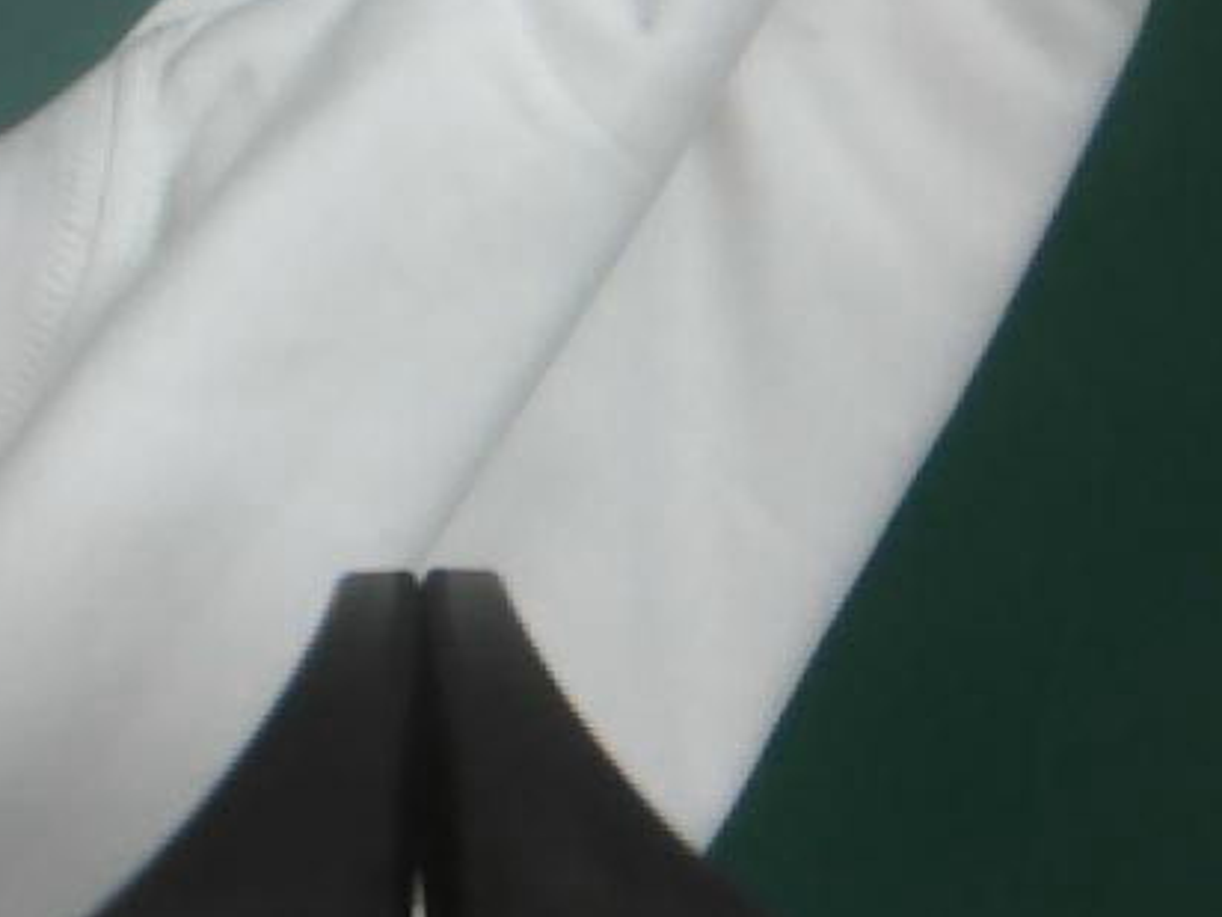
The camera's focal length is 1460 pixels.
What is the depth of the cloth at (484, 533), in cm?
22.3
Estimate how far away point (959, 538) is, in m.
0.266
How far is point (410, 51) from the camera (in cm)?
21.2
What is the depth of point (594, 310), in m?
0.236
